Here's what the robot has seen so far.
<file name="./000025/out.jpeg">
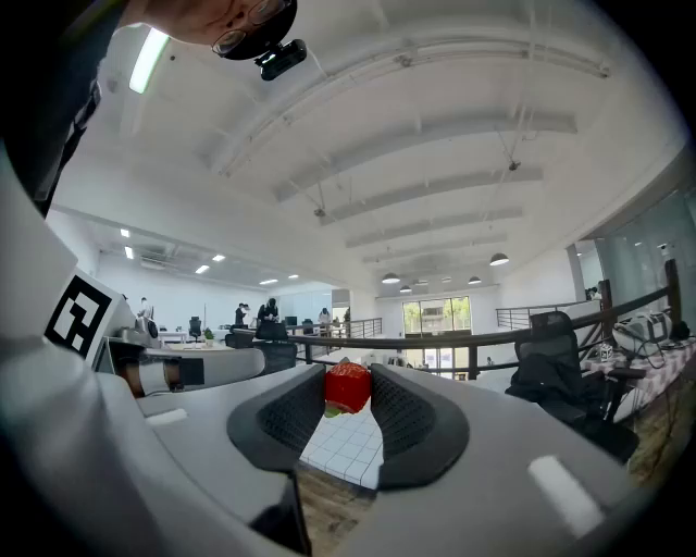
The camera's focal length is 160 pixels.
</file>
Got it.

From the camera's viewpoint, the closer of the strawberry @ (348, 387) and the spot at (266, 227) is the strawberry @ (348, 387).
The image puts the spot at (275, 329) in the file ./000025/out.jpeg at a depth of 154 cm.
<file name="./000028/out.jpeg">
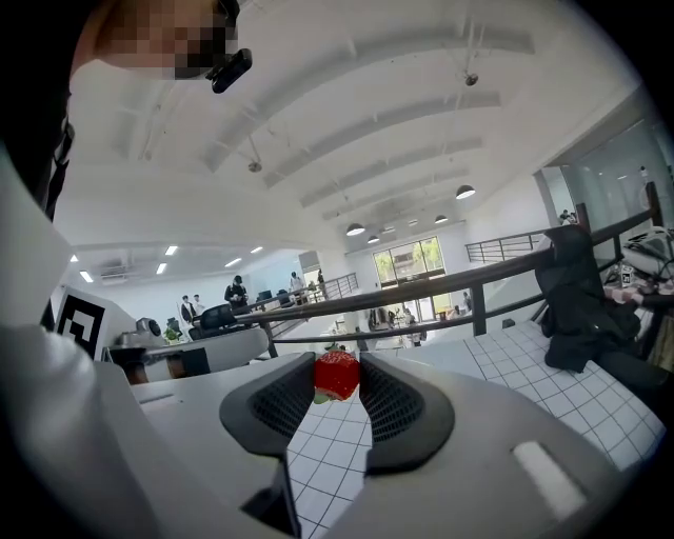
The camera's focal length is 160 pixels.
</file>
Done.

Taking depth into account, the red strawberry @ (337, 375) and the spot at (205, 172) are 352 cm apart.
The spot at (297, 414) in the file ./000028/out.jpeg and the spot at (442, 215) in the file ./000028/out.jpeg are 663 cm apart.
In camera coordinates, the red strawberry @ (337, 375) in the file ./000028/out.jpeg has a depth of 9 cm.
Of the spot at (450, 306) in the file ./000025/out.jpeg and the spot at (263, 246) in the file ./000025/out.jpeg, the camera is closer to the spot at (263, 246) in the file ./000025/out.jpeg.
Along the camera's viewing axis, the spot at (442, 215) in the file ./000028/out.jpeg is 500 cm out.
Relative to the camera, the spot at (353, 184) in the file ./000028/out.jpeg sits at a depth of 405 cm.
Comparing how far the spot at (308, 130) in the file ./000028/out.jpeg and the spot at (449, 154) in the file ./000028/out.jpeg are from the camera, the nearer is the spot at (308, 130) in the file ./000028/out.jpeg.
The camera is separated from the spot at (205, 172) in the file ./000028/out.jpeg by 203 cm.
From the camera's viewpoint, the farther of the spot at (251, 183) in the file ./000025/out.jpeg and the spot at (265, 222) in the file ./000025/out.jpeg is the spot at (265, 222) in the file ./000025/out.jpeg.
